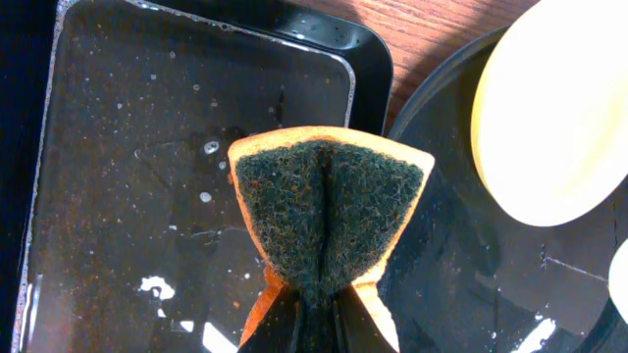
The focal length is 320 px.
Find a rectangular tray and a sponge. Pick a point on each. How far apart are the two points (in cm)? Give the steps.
Rectangular tray: at (183, 75), depth ≈ 18.5 cm
Sponge: at (330, 180), depth ≈ 8.4 cm
Gap in the image plane ≈ 10.1 cm
Depth gap = 18.5 − 8.4 = 10.1 cm
Distance = √(gap in the image plane² + depth gap²) = √(10.1² + 10.1²) = 14.3 cm
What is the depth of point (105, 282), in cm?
18.4
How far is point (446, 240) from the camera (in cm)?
25.5
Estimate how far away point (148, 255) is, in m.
0.19
